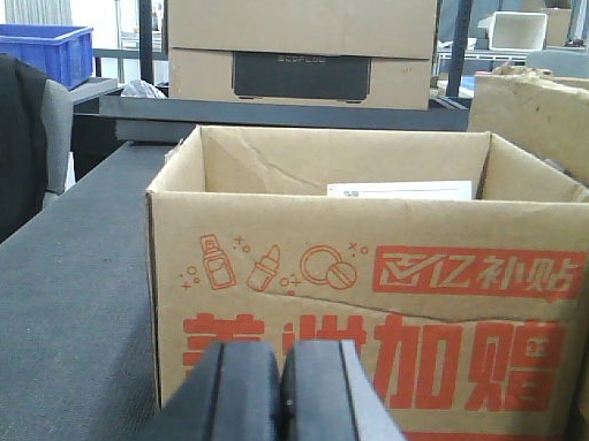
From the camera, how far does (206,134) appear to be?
415 mm

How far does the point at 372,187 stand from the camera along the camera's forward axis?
0.408m

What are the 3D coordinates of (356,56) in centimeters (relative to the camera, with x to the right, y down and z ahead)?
(11.6, -30.6, 107.4)

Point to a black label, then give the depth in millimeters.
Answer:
(302, 78), 1069 millimeters

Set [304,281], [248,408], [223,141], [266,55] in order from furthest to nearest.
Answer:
[266,55] → [223,141] → [304,281] → [248,408]

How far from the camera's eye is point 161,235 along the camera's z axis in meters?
0.264

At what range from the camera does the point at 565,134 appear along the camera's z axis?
1.112 ft

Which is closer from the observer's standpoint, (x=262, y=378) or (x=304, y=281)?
(x=262, y=378)

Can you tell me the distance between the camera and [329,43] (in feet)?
3.456

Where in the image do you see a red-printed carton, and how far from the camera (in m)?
(377, 311), 0.278 m

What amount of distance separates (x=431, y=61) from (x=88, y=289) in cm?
83.6

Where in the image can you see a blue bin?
[24, 48]

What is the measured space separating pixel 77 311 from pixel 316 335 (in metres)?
0.262

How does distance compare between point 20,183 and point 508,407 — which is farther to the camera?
point 20,183

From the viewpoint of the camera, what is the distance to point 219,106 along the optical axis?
1.049 m

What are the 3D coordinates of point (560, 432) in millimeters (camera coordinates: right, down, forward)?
(137, 109, 304)

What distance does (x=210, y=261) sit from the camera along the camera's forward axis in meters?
0.270

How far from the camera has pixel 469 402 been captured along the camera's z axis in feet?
0.971

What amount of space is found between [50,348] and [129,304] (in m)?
0.083

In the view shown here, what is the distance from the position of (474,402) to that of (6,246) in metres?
0.490

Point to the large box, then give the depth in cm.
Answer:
[572,259], 27.3 cm
